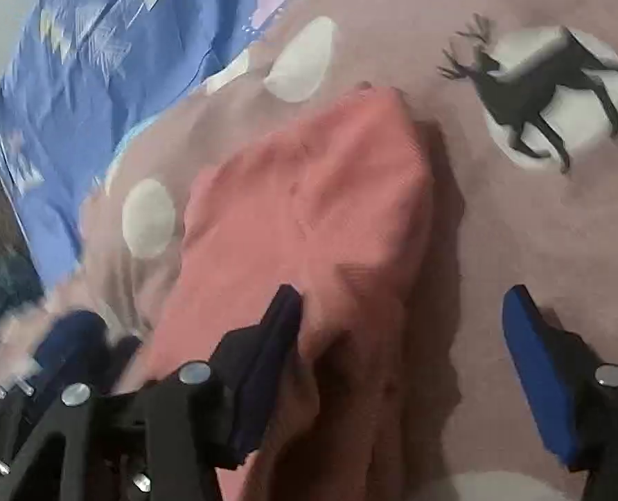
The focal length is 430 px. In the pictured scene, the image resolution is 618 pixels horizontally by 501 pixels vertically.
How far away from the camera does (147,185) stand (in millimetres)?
366

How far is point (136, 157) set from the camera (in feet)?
1.38

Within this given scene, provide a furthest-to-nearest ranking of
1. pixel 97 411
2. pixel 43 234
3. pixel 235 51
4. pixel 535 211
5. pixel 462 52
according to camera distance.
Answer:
1. pixel 43 234
2. pixel 235 51
3. pixel 462 52
4. pixel 535 211
5. pixel 97 411

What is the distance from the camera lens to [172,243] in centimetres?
34.2

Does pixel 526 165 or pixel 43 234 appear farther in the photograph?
pixel 43 234

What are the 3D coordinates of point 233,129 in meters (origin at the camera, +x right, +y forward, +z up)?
(-0.062, 0.320, 0.092)

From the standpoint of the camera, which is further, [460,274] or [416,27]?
[416,27]

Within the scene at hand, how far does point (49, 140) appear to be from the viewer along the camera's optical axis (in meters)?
0.82

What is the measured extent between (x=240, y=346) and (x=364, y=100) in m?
0.15

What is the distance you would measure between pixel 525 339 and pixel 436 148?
0.383 feet

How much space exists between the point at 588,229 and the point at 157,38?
28.49 inches

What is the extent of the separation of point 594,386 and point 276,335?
0.07m

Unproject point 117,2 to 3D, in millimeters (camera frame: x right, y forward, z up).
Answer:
(-377, 618, 420)

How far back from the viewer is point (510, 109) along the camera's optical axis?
6.16 inches

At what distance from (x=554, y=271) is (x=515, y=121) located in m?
0.07

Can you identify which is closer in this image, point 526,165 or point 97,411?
point 97,411

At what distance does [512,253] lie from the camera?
137 millimetres

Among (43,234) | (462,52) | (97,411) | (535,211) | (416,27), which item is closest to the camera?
(97,411)

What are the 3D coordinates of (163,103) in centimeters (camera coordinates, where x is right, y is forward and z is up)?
(-26.6, 68.5, 24.4)

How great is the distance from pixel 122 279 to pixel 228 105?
0.19m

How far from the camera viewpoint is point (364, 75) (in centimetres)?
22.9

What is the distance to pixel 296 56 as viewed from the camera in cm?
28.2

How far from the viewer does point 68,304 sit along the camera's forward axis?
62.8 cm
